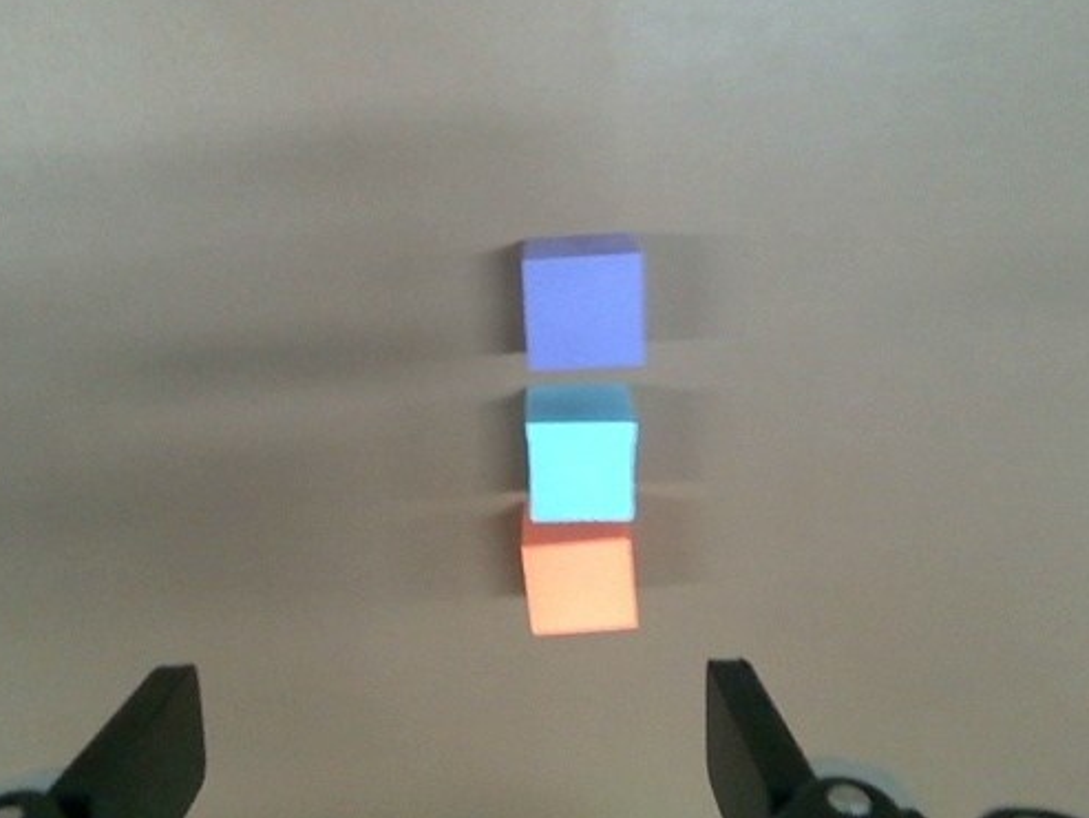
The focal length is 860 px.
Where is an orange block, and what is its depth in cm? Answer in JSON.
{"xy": [579, 580], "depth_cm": 49.8}
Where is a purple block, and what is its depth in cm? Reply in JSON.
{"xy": [584, 303], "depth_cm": 43.8}
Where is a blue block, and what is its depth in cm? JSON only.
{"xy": [584, 454], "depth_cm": 47.2}
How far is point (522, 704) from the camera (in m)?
0.601
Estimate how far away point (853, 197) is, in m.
0.474
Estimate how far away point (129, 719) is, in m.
0.135
